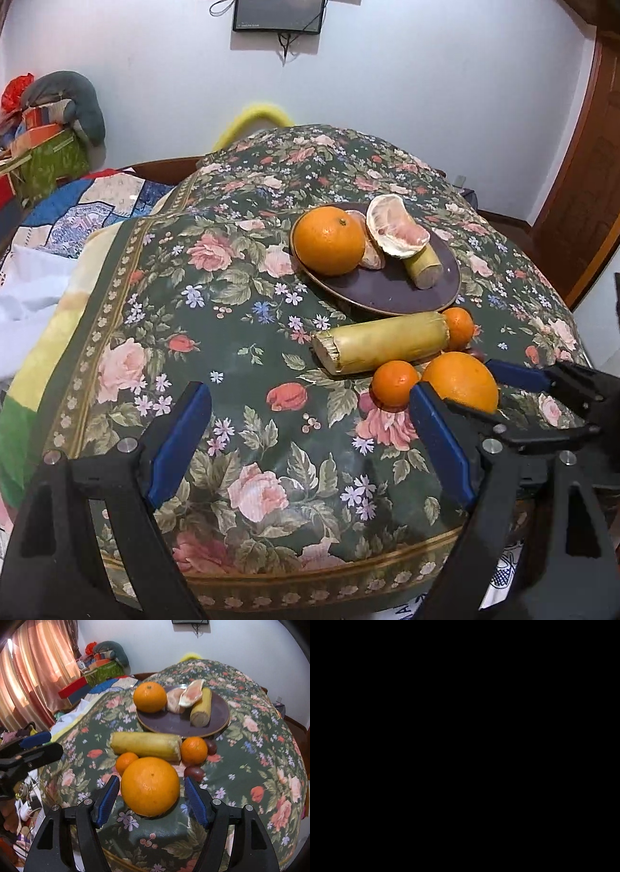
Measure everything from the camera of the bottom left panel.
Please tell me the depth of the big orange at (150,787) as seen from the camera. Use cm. 10.1 centimetres
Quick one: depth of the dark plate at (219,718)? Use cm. 19.2 centimetres
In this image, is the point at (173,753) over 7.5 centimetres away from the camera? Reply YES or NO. YES
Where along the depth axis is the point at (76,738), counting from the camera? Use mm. 231 millimetres
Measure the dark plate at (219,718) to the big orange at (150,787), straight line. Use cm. 17.9 centimetres
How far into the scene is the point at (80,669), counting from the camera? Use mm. 1225 millimetres
